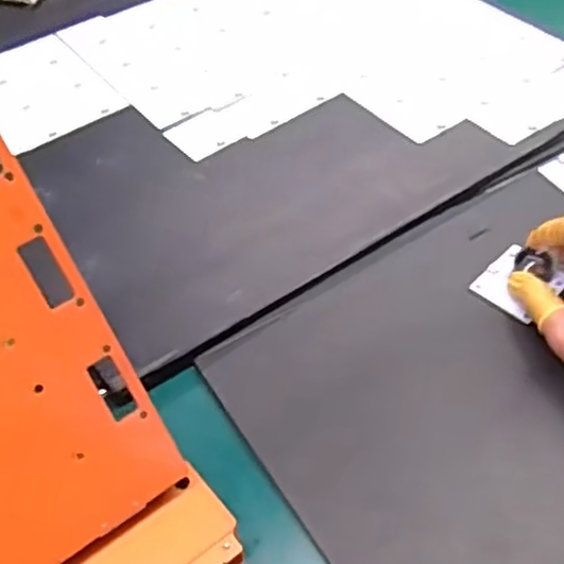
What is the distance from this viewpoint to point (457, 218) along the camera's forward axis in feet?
1.679

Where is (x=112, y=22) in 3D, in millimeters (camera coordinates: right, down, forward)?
(-156, -236, 685)

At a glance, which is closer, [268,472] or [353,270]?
[268,472]

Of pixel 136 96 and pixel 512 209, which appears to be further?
pixel 136 96

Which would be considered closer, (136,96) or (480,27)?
(136,96)

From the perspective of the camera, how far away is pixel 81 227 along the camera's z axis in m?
0.487

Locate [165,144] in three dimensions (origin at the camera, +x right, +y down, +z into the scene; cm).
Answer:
(-8.9, -10.3, 56.3)

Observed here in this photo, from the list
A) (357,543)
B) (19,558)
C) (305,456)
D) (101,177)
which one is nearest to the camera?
(19,558)

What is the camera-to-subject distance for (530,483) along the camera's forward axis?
369 mm

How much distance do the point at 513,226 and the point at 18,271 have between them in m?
0.335

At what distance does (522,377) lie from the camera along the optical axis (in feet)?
1.382

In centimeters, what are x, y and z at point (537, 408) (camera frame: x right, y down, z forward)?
(14.0, 7.0, 40.2)

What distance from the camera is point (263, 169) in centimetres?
54.5

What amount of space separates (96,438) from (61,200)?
0.236 metres

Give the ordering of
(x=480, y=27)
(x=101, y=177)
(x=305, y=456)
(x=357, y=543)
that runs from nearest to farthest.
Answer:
(x=357, y=543)
(x=305, y=456)
(x=101, y=177)
(x=480, y=27)

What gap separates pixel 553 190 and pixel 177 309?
0.276m

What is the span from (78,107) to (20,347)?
0.332 metres

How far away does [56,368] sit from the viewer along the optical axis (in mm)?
316

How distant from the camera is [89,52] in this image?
25.60 inches

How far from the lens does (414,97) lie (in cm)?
59.3

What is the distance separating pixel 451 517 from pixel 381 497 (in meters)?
0.037

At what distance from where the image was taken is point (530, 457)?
0.381 metres

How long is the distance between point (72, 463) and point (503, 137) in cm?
39.6
